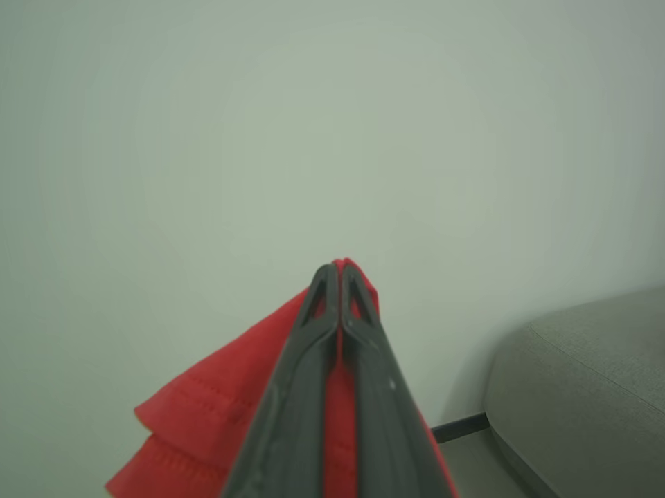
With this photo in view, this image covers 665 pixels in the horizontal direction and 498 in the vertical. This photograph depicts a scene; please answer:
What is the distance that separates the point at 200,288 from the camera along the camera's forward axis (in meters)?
0.469

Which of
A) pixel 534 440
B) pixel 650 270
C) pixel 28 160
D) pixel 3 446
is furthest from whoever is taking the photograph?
pixel 650 270

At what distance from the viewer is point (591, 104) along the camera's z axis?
22.97 inches

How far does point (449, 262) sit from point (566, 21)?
42.6 cm

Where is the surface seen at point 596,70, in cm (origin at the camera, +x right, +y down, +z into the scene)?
(45.6, -31.1, 56.4)

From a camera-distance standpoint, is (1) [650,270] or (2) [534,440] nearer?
(2) [534,440]

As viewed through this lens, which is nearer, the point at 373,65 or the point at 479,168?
the point at 373,65

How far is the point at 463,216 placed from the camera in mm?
572

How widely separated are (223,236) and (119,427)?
1.107 feet

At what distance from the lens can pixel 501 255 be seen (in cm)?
62.4

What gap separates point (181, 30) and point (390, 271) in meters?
0.431

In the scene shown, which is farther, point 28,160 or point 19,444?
point 19,444

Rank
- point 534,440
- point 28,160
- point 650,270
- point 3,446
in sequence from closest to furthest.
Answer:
point 28,160, point 3,446, point 534,440, point 650,270

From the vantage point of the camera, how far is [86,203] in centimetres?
39.8

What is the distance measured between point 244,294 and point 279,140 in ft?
0.733

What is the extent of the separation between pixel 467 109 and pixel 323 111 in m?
0.231

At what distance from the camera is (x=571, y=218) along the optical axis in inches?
25.53

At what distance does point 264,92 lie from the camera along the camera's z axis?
42.4 cm

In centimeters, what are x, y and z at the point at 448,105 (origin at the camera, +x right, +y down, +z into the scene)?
(17.4, -21.5, 50.3)

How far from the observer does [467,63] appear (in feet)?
1.610

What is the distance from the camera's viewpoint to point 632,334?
0.527 m

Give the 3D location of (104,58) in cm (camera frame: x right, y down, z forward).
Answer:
(-25.0, -21.1, 36.4)

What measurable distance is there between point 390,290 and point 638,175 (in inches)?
23.37
